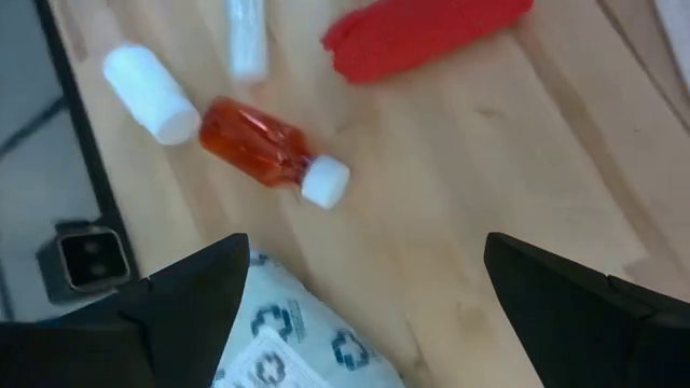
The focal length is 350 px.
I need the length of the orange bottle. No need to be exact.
104 millimetres.
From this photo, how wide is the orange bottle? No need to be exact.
40 millimetres.
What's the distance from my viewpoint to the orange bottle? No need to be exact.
222 millimetres.
